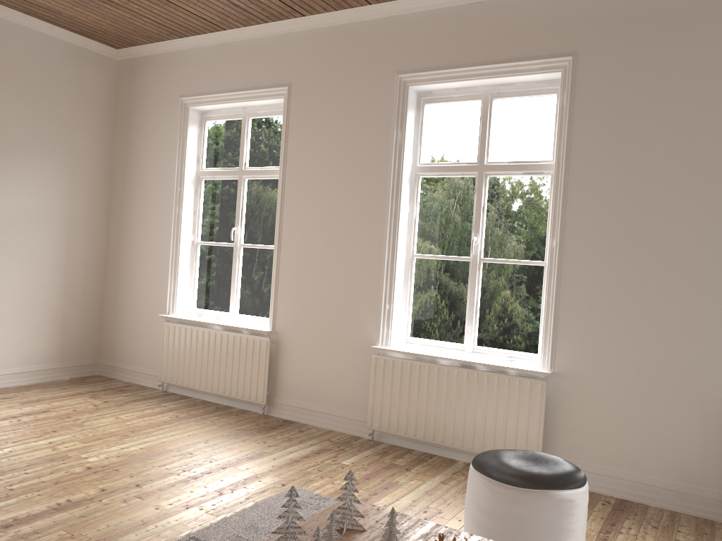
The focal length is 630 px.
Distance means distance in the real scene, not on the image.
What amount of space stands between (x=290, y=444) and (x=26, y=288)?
2843 millimetres

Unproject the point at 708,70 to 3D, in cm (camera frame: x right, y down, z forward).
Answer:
(191, -110, 343)

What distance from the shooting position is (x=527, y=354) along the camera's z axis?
4.10m

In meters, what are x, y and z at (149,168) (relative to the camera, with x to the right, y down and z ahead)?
(-1.94, -0.93, 5.72)

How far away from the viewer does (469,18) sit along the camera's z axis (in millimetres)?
4156

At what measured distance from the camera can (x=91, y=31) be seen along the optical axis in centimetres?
542

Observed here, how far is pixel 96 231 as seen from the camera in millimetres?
5900

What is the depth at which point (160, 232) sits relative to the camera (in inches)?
221

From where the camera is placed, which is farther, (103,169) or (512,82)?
(103,169)

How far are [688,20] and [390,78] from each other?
188 cm

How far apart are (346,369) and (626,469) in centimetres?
195

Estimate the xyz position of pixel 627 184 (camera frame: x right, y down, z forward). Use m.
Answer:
(1.55, -0.50, 3.63)

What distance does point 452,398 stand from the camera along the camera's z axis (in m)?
4.08

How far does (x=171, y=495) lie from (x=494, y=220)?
8.58ft

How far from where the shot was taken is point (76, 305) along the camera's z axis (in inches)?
227

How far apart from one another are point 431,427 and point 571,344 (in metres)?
1.07

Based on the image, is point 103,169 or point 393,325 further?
point 103,169

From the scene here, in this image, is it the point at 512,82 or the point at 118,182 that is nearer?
the point at 512,82

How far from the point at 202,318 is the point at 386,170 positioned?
215 cm

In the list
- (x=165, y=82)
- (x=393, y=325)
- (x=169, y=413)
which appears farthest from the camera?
(x=165, y=82)

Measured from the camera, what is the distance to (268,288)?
17.2ft

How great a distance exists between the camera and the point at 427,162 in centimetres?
452

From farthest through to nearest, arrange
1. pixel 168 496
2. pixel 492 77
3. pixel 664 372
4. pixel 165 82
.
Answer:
pixel 165 82
pixel 492 77
pixel 664 372
pixel 168 496
